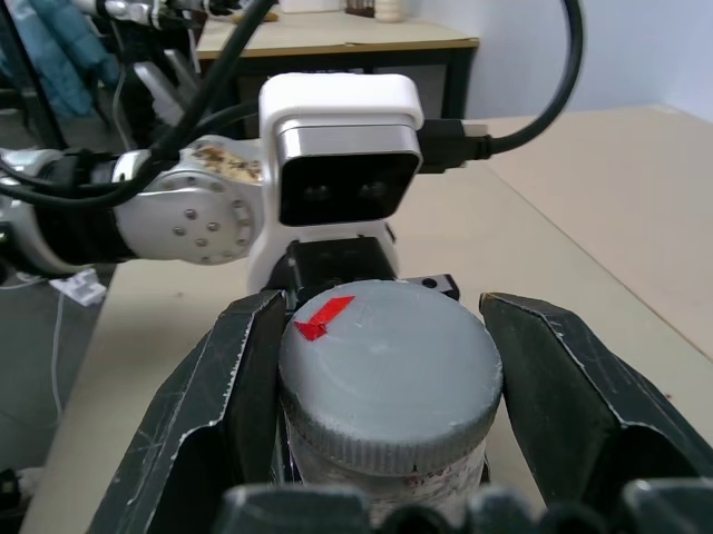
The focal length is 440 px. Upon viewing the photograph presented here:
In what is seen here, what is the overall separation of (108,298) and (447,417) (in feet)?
1.014

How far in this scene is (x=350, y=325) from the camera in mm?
96

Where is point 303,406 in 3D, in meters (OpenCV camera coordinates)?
(-0.009, 0.026, 0.081)

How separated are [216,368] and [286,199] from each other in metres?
0.082

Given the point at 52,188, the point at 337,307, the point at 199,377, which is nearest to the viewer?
the point at 199,377

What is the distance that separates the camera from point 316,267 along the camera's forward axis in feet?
0.516

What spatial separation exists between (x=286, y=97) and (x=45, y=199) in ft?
0.471

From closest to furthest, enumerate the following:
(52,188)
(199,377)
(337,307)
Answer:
(199,377)
(337,307)
(52,188)

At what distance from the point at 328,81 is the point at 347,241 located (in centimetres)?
6.1

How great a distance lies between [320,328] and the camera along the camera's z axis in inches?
3.74

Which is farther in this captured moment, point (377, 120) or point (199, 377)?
point (377, 120)

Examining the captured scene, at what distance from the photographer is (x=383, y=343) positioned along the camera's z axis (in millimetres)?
92

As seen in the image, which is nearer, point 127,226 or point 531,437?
point 531,437

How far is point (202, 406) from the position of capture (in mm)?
60

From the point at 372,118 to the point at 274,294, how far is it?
0.208 ft

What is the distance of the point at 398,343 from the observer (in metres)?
0.092

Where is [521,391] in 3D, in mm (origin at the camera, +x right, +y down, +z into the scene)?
(32, 24, 83)

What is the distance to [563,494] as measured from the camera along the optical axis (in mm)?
69

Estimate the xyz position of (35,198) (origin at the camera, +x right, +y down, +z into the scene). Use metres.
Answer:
(-0.147, -0.031, 0.200)

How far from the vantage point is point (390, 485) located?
0.079 meters

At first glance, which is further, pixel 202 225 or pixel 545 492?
pixel 202 225

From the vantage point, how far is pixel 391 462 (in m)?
0.075

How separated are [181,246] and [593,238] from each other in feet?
1.139
